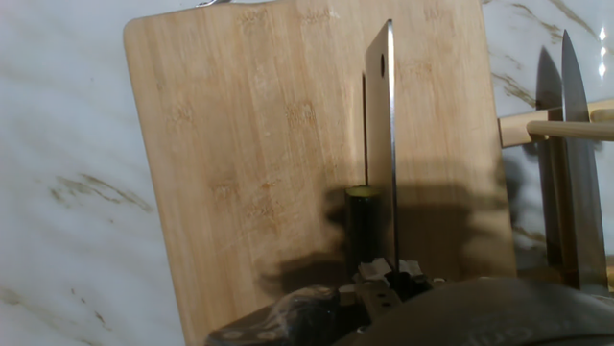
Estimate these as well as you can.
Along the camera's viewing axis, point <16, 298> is 32.3 centimeters out.
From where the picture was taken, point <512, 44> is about 30.1 centimeters away.
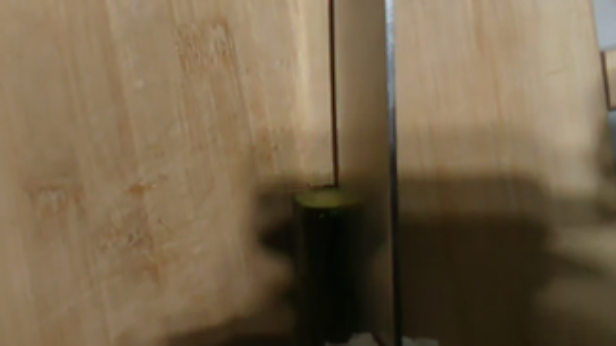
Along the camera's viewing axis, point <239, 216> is 29.2 centimeters out.
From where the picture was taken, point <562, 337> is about 30.3 centimeters away.
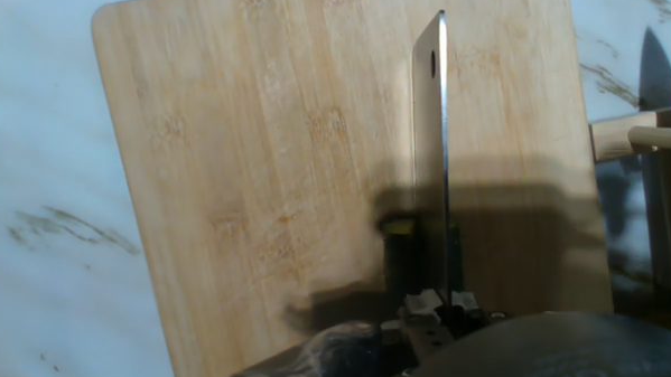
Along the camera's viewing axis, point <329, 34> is 25.2 centimeters out.
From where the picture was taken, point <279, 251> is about 26.7 centimeters away.
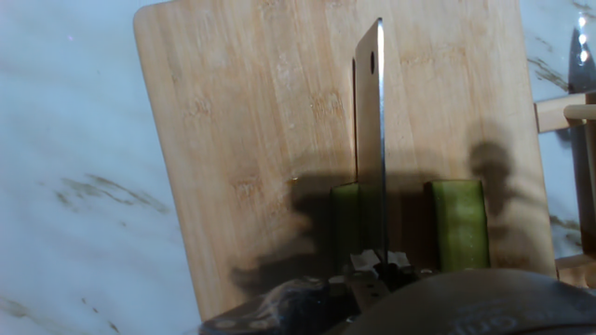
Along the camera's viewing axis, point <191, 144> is 26.5 centimeters out.
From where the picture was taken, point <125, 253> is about 29.1 centimeters away.
